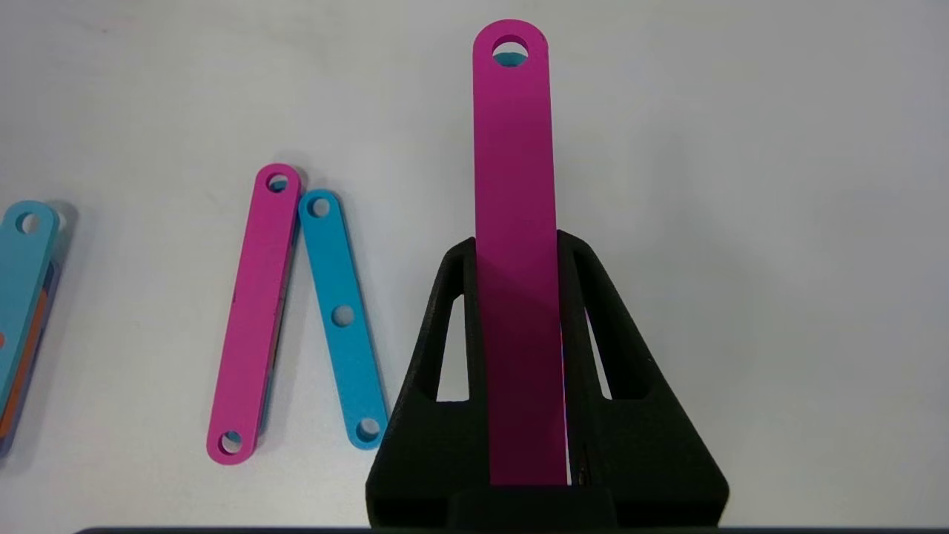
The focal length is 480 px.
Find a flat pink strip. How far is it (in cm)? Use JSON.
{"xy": [514, 223], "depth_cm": 12.1}
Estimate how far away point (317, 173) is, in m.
0.226
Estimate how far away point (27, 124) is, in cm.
21.8
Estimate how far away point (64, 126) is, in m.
0.219
